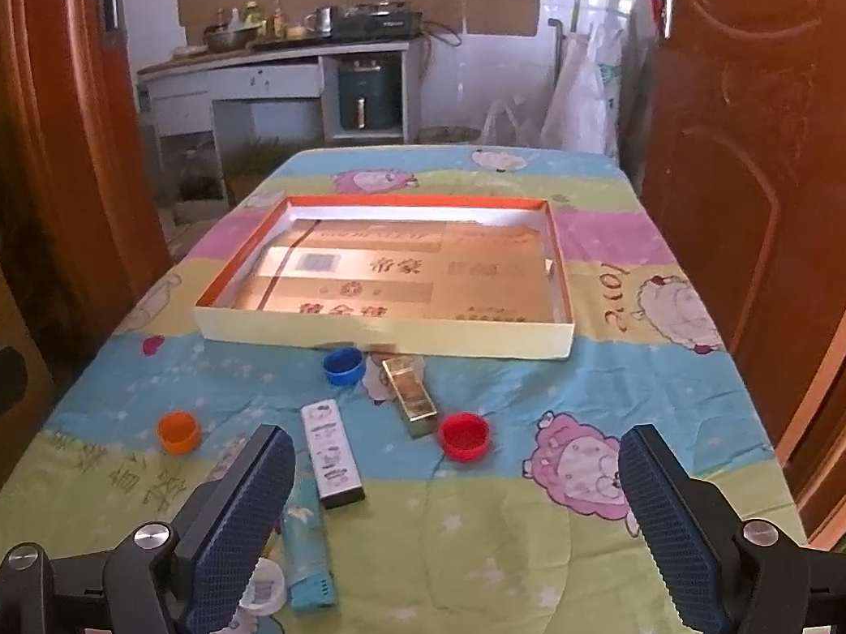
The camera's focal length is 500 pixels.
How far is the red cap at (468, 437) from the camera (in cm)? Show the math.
Real span ≈ 3.0 cm
Edges: (439, 437), (488, 437)
Span in the image = 488 - 439 = 49 px
Depth = focal length * real span / span in the image = 500 * 3.0 / 49 = 30.6 cm
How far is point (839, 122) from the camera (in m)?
0.476
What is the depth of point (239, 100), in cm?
189.7
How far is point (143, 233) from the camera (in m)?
0.436
